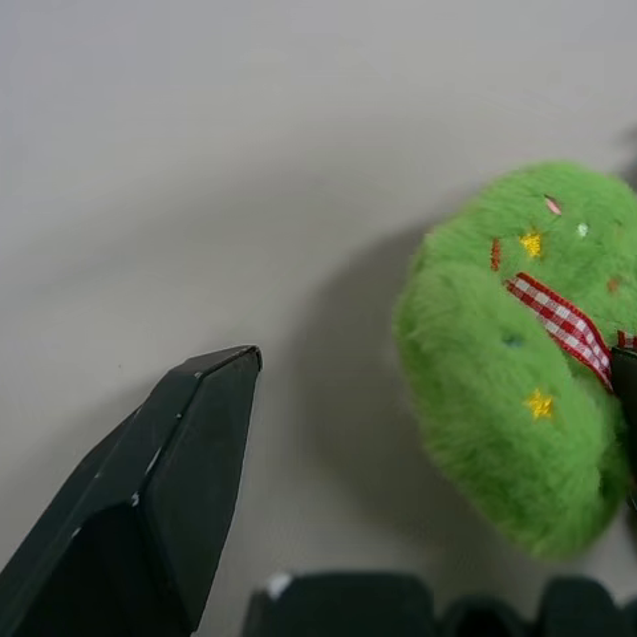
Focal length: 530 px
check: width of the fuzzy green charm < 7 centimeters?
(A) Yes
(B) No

A

